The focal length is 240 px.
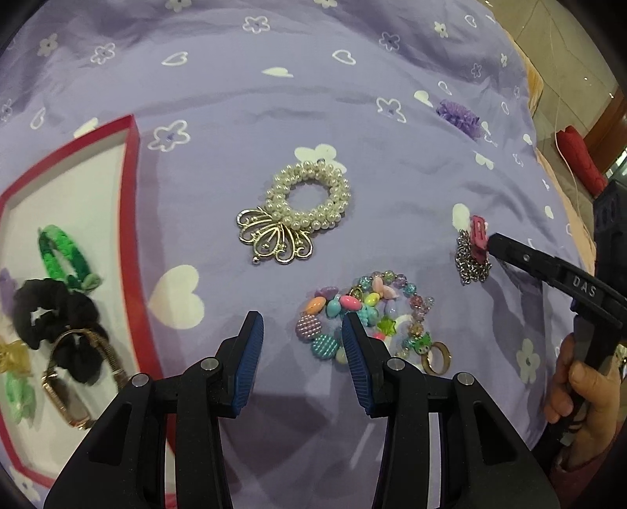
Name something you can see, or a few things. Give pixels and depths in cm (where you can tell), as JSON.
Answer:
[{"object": "black scrunchie", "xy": [54, 313]}, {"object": "gold watch", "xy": [78, 376]}, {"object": "coloured bead bracelet", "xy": [368, 317]}, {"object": "pearl bracelet", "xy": [306, 207]}, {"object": "red-rimmed white tray", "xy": [133, 219], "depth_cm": 13.4}, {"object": "red cushion", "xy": [579, 160]}]

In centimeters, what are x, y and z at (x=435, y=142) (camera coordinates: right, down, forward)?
(15.7, -13.6, 23.1)

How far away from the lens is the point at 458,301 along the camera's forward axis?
0.15m

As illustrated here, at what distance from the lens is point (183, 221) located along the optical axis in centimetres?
14.6

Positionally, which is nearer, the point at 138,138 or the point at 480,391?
the point at 480,391

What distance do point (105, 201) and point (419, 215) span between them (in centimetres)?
25.8

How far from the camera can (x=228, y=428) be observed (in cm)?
9.8

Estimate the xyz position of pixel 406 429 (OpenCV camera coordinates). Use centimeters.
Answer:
(2.8, 4.6, 4.8)

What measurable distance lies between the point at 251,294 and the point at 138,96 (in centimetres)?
26.9

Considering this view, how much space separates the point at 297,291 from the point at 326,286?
0.02m

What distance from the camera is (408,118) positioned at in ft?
0.79

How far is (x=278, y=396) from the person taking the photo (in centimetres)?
11.1

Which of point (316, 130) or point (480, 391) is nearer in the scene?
point (480, 391)

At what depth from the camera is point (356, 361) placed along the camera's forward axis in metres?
0.09

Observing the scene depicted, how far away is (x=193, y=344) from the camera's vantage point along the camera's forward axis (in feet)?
0.38

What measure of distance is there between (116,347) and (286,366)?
0.339ft

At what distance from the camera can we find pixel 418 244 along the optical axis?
16.9 cm

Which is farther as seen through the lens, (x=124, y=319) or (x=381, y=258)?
(x=381, y=258)
